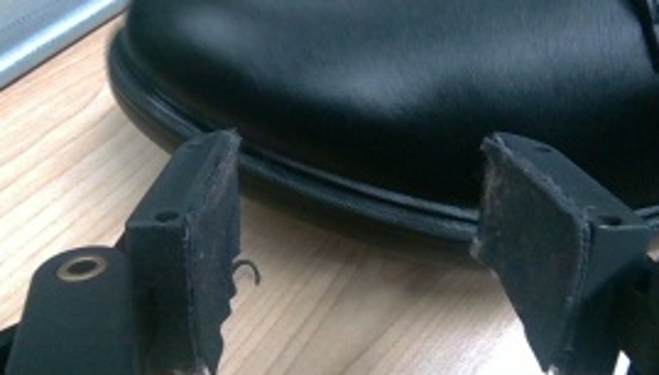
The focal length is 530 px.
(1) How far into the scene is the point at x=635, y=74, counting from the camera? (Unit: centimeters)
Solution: I'd say 14.1 centimeters.
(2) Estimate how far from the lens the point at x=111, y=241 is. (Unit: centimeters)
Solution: Looks like 17.2 centimeters.
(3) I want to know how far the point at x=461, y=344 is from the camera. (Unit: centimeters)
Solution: It's roughly 16.0 centimeters from the lens.
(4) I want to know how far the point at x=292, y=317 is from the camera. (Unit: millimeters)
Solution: 162 millimeters from the camera.
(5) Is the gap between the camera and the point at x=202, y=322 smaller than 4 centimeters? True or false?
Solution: False
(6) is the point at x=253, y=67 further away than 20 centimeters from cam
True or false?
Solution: False
